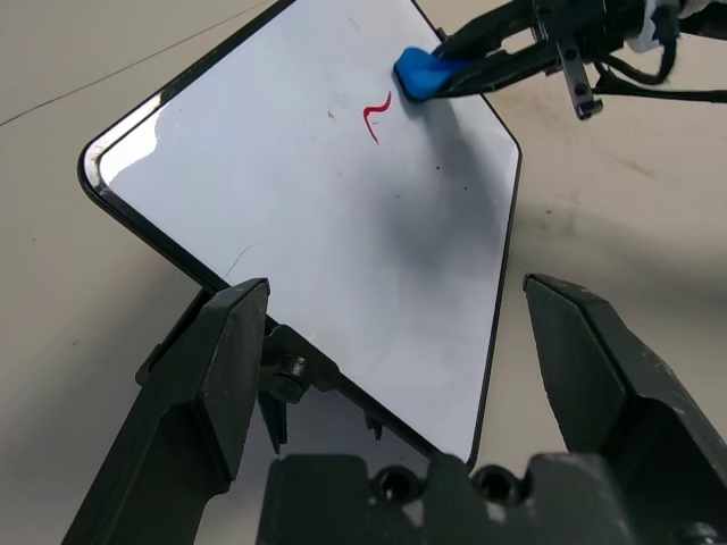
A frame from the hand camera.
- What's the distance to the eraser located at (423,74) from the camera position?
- That's 267 mm.
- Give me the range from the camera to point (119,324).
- I'd estimate 231 mm.
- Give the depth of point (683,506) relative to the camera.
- Estimated at 67 mm.
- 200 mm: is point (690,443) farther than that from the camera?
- no
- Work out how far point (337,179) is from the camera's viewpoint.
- About 203 mm from the camera.
